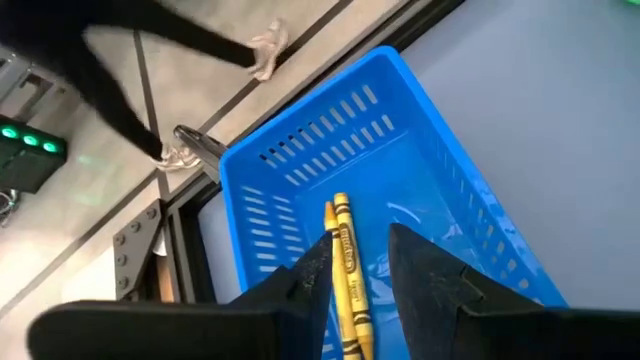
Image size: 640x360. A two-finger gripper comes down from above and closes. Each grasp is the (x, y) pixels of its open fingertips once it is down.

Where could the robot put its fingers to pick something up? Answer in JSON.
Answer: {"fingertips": [[387, 153], [472, 101]]}

